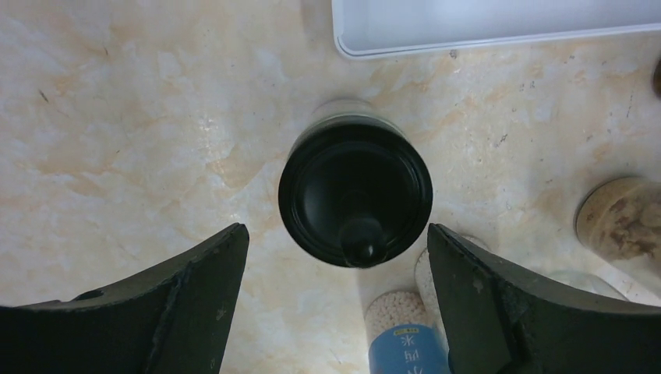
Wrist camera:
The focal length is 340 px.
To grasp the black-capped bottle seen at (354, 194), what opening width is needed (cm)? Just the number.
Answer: 6.3
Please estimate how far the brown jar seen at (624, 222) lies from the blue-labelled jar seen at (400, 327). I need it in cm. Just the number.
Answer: 16.7
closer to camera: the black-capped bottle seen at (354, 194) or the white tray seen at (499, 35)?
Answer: black-capped bottle
